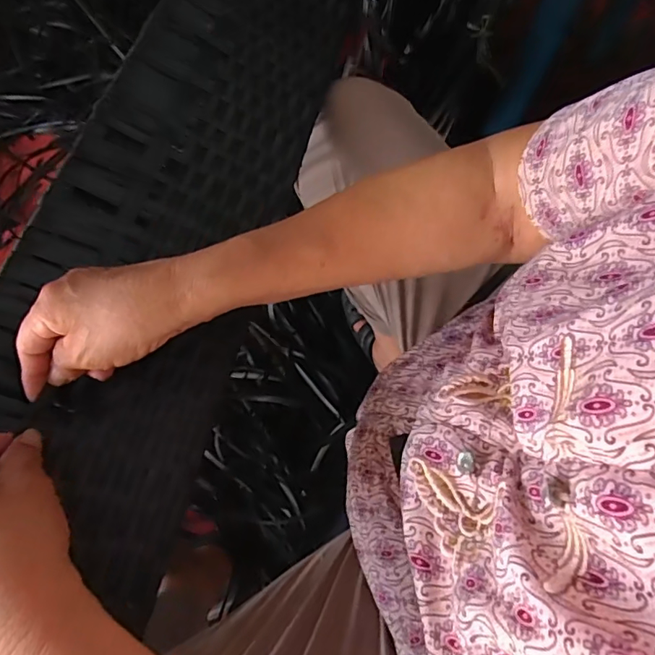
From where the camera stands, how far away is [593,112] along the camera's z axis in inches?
10.06

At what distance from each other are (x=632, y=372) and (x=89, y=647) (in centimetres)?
25.6

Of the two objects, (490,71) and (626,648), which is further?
(490,71)

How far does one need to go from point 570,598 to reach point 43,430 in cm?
31.1

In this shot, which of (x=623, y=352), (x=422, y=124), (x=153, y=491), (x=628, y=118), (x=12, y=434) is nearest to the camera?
(x=623, y=352)

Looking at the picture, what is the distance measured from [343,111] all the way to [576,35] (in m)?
0.827

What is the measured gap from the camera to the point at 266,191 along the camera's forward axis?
46.0cm

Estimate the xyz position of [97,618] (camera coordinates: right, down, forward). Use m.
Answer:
(-0.112, 0.136, 0.251)

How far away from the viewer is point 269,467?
0.748 metres

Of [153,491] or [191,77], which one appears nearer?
[153,491]

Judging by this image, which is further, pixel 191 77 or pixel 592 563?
pixel 191 77

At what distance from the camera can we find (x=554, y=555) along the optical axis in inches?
8.09

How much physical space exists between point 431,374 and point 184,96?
1.063ft

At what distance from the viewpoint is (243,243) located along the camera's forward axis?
11.44 inches

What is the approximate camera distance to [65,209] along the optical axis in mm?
355

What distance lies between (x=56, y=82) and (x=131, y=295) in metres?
1.074

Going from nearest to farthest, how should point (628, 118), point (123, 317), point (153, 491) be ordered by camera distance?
point (628, 118) → point (123, 317) → point (153, 491)

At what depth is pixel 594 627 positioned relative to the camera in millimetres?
173

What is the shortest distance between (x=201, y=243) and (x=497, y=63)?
58.5 centimetres

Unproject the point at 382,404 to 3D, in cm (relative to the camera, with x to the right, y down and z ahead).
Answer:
(3.9, 5.3, 38.7)

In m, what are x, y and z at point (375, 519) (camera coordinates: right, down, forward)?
(0.030, 0.126, 0.362)

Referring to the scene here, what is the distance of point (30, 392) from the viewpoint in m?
0.325

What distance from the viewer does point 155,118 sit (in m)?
0.404
